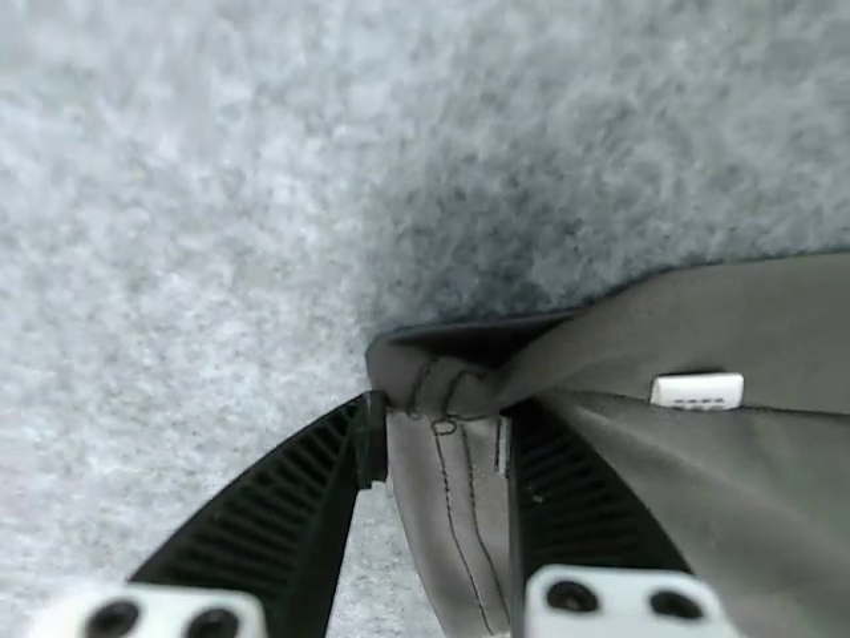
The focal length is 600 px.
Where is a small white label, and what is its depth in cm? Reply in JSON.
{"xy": [696, 388], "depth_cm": 11.9}
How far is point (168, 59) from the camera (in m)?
0.08
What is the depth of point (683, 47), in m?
0.09
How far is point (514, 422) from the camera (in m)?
0.12
